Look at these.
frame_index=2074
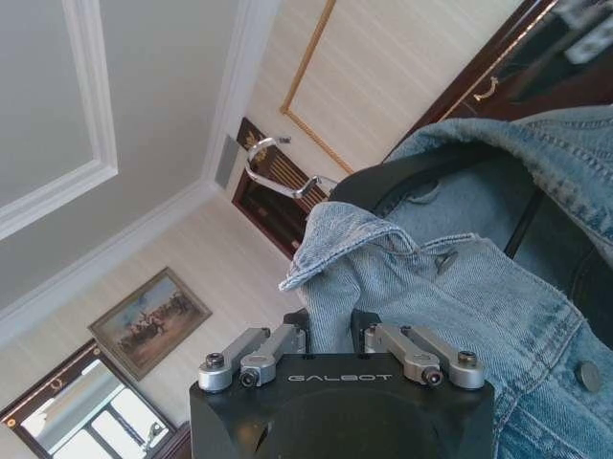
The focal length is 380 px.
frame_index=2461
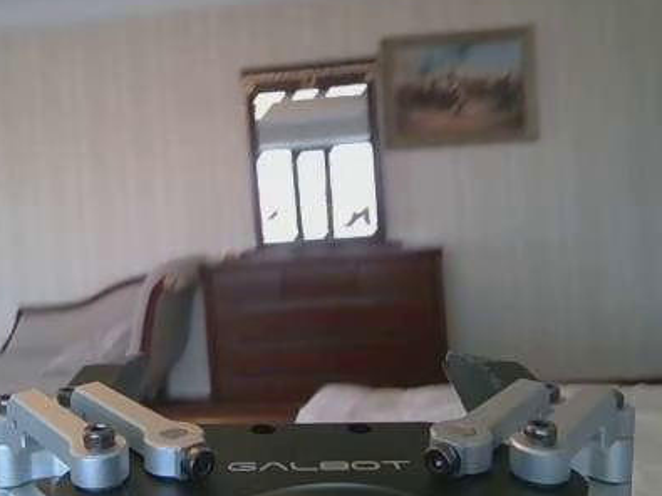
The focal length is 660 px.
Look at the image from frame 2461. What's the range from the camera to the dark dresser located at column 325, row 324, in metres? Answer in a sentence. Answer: The distance from the camera to the dark dresser located at column 325, row 324 comes out to 3.22m.
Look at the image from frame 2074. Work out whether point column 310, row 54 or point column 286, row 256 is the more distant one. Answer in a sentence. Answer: Of the two, point column 310, row 54 and point column 286, row 256, the farther is point column 286, row 256.
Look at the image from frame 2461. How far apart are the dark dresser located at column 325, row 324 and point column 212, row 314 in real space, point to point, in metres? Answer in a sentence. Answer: A straight line from the dark dresser located at column 325, row 324 to point column 212, row 314 would be 0.56m long.
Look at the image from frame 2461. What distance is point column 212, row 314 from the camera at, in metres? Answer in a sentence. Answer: From the look of it, point column 212, row 314 is 3.22m from the camera.
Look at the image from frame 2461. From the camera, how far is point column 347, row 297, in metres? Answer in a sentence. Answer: The estimated depth of point column 347, row 297 from the camera is 3.21m.
